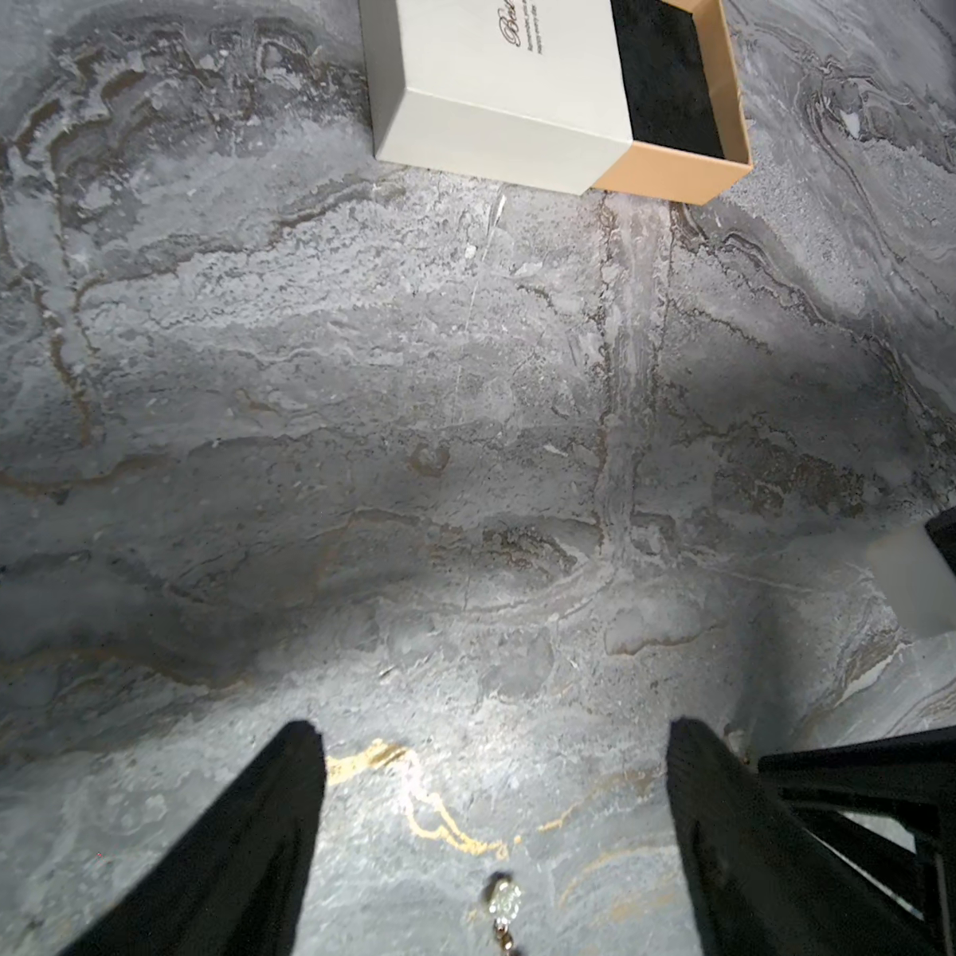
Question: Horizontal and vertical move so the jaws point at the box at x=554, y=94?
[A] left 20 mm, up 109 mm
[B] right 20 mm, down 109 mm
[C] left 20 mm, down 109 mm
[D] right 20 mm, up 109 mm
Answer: D

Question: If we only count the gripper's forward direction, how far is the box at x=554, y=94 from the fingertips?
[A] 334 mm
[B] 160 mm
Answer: B

